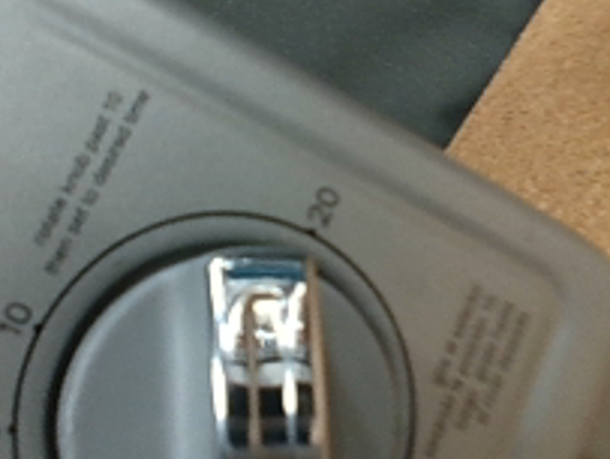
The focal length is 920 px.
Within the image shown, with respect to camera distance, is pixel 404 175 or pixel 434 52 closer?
pixel 404 175

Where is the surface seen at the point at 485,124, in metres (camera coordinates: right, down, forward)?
(0.069, -0.040, 0.353)

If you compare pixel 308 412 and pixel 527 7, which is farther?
pixel 527 7

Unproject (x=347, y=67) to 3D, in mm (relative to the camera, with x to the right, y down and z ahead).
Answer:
(18, -68, 383)

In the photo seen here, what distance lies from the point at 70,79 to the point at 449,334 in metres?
0.052

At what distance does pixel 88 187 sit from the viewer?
97 mm

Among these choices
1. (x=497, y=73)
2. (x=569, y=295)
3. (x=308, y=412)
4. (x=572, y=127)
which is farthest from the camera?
(x=497, y=73)

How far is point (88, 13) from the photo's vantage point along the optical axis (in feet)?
0.319

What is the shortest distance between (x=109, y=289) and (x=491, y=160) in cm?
25.6

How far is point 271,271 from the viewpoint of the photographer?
0.096 metres

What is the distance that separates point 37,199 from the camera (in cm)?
9.5

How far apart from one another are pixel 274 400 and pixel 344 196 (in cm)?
2.6

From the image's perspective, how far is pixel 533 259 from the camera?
112 mm

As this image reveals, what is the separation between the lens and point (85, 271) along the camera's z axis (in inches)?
3.80

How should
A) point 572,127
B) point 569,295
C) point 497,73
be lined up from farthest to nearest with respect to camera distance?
1. point 497,73
2. point 572,127
3. point 569,295

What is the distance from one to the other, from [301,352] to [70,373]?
2.4cm

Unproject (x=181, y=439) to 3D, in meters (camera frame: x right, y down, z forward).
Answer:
(-0.012, 0.021, 0.092)

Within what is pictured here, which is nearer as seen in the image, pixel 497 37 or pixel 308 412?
pixel 308 412

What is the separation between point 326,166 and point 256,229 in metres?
0.011

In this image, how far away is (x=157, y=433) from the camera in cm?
9.2

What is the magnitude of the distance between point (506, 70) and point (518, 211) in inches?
10.22

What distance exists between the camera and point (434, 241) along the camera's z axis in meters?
0.107

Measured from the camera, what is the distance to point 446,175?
10.9cm
